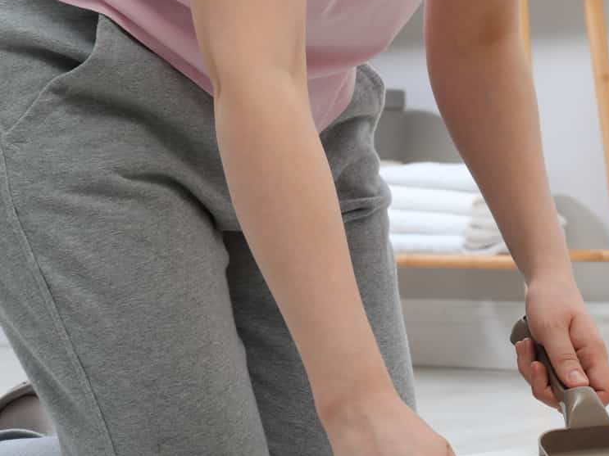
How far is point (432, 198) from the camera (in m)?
4.034
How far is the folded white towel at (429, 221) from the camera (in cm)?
402.6
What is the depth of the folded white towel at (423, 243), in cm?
402.6
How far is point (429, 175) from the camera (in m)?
4.059
